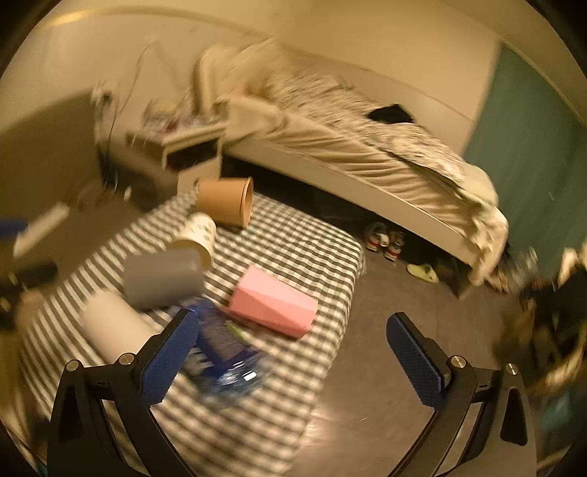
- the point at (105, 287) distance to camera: 0.244 metres.
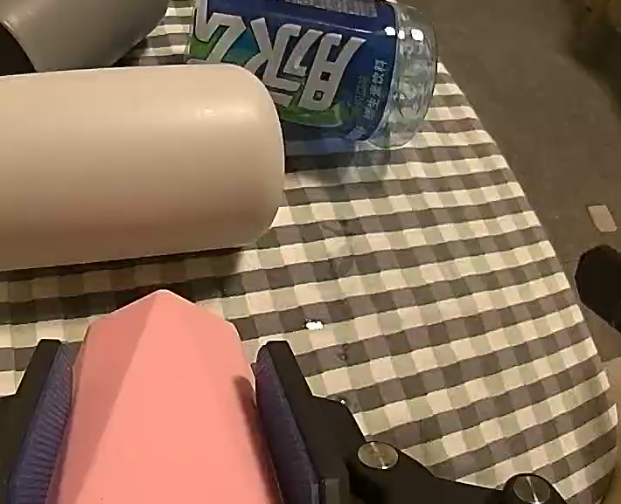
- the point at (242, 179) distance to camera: 0.174 metres.
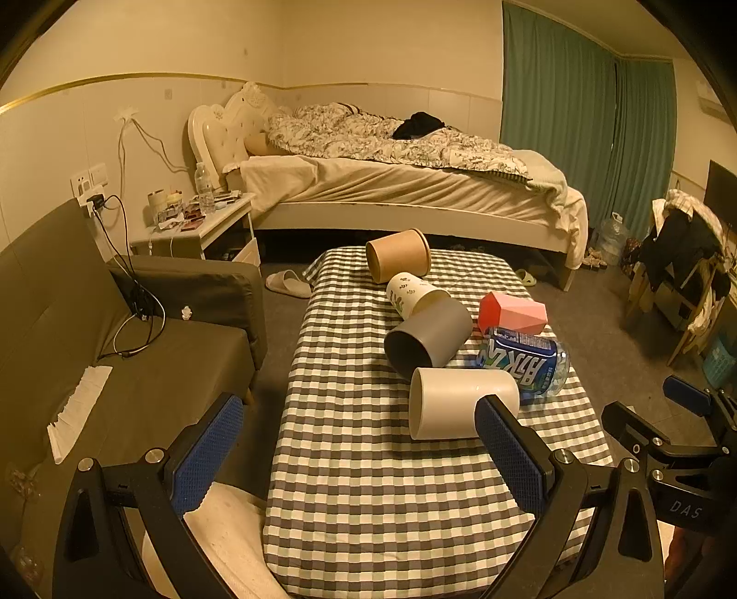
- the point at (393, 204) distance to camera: 1.244 metres.
